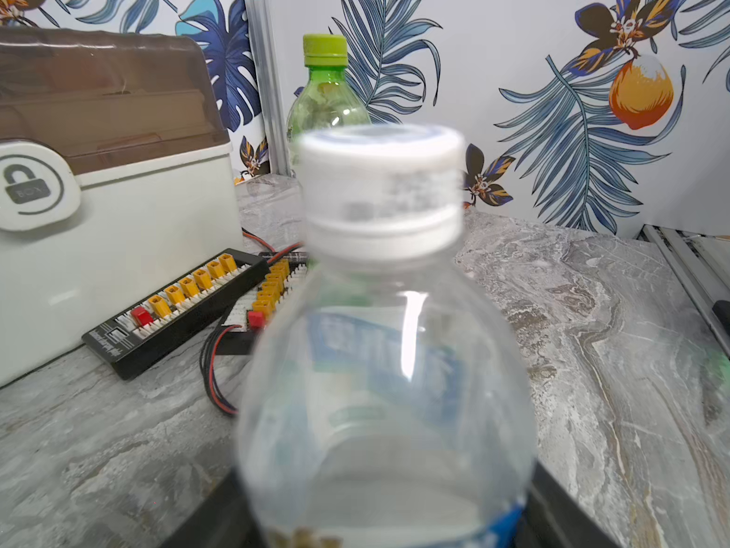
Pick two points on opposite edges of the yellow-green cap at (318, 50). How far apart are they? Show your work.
Actual span ~ 2.9 cm
Opposite edges: (303, 50), (346, 50)
Apparent span = 346 - 303 = 43 px
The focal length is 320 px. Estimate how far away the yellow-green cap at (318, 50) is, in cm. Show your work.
Depth = focal length * actual span / apparent span = 320 * 2.9 / 43 = 21.6 cm
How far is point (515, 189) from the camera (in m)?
0.577
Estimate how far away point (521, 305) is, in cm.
34.2
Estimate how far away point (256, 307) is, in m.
0.282
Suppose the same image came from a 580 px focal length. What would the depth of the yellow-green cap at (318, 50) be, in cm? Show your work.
Depth = focal length * actual span / apparent span = 580 * 2.9 / 43 = 39.1 cm
